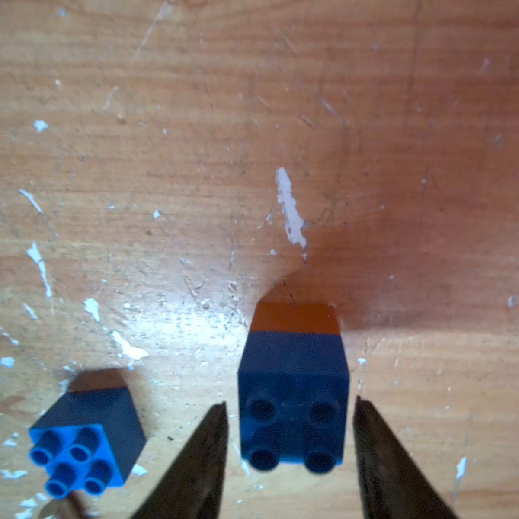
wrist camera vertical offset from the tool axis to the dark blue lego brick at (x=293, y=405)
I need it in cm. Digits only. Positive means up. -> 1.4
